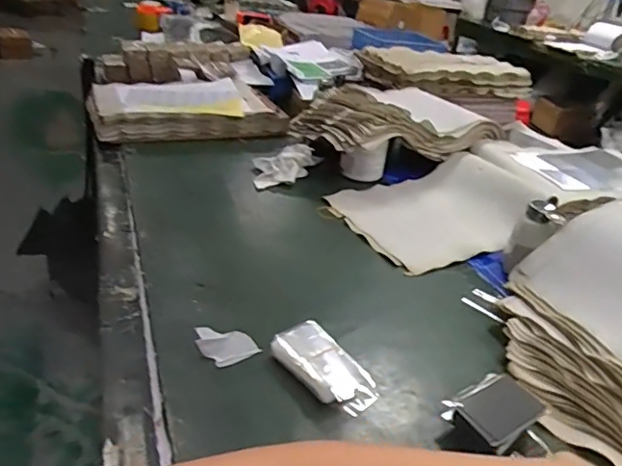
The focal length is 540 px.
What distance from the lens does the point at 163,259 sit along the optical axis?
2.699 ft

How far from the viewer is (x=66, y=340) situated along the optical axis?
1693 millimetres

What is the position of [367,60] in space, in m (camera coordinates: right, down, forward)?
(0.176, -0.539, 1.675)

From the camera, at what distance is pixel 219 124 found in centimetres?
129.0

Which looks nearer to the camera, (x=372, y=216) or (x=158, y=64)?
(x=372, y=216)

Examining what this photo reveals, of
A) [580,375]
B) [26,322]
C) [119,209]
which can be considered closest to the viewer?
[580,375]

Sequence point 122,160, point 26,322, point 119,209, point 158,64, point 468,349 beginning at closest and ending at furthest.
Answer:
point 468,349 < point 119,209 < point 122,160 < point 158,64 < point 26,322

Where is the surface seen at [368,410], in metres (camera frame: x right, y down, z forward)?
(0.065, 0.200, 0.606)

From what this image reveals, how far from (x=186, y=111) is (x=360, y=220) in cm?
52.5

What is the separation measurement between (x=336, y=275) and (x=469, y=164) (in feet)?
1.626

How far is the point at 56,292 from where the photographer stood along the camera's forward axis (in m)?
1.891

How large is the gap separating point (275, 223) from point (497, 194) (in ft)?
1.487

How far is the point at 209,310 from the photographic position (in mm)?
727

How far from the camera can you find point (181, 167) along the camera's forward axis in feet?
3.739

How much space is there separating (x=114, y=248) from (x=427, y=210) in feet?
1.973

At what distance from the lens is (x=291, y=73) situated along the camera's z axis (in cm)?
155.8

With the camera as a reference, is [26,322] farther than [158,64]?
Yes

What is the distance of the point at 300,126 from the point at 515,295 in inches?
26.02

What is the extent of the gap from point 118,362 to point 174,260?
20.9 centimetres

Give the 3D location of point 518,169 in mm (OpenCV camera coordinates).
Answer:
(463, -141, 1198)

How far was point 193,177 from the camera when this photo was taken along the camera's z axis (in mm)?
1095

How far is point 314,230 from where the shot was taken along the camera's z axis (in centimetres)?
95.9

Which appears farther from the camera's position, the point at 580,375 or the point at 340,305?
the point at 340,305
